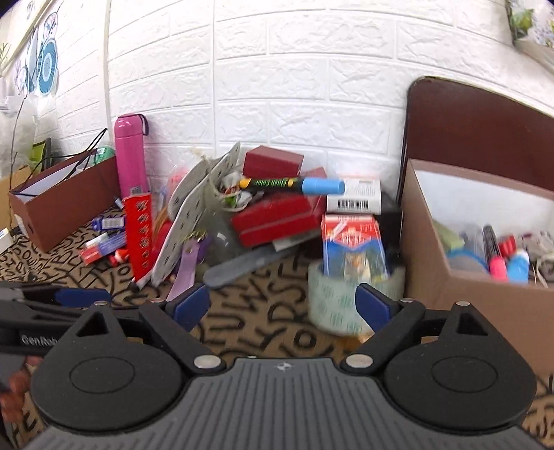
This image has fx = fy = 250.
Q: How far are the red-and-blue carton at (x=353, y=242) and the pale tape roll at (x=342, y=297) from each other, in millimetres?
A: Close to 70 millimetres.
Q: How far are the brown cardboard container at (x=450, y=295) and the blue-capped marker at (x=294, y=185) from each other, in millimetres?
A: Close to 190 millimetres.
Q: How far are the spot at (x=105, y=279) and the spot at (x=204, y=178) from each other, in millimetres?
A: Close to 199 millimetres.
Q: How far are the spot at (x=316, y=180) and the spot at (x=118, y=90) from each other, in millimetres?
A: Close to 545 millimetres.
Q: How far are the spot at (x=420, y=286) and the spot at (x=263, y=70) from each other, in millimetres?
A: Close to 379 millimetres.
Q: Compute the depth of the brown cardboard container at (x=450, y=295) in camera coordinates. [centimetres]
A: Roughly 12.6 centimetres from the viewpoint.
